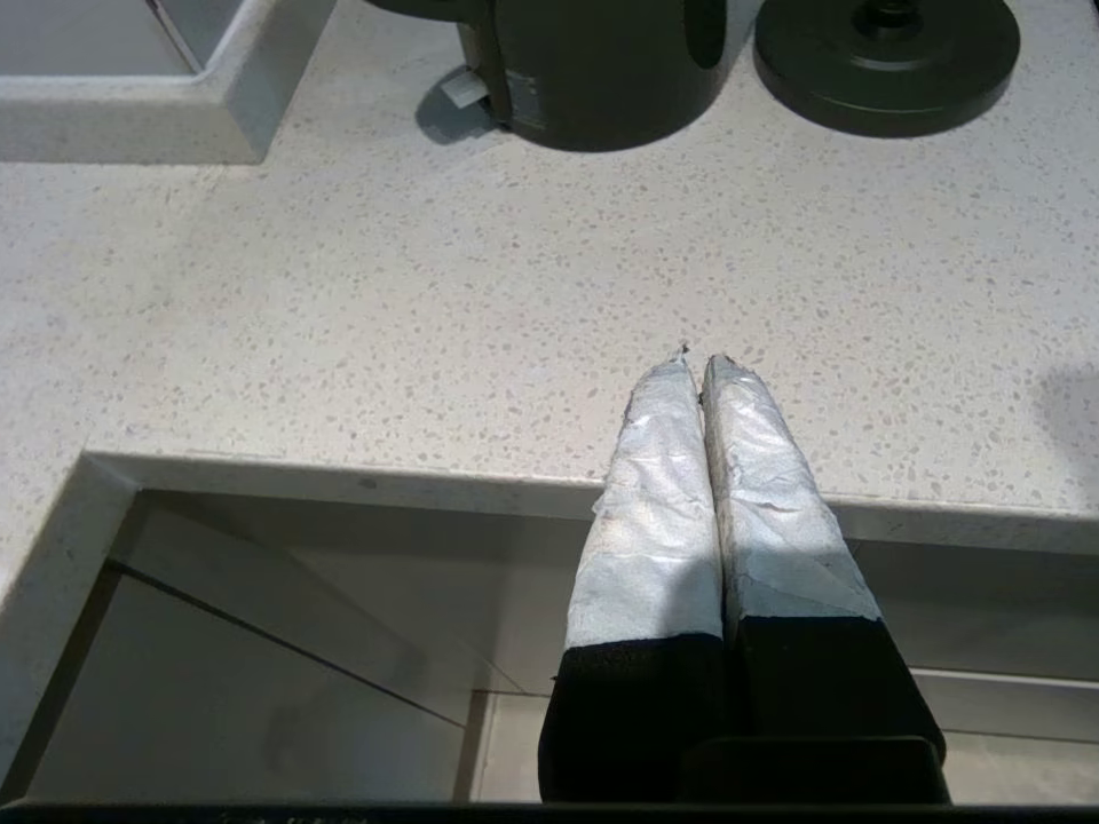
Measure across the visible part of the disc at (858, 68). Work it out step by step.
Real span ≈ 13.1 cm
Edge pixels: (758, 68), (1012, 68)
Apparent span = 1012 - 758 = 254 px
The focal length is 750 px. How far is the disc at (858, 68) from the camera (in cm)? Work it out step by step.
Distance = focal length * real span / apparent span = 750 * 13.1 / 254 = 38.7 cm
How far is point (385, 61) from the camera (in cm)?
46.3
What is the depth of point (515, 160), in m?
0.406
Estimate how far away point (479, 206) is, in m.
0.390
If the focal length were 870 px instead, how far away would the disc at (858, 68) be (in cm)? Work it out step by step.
Distance = focal length * real span / apparent span = 870 * 13.1 / 254 = 44.9 cm
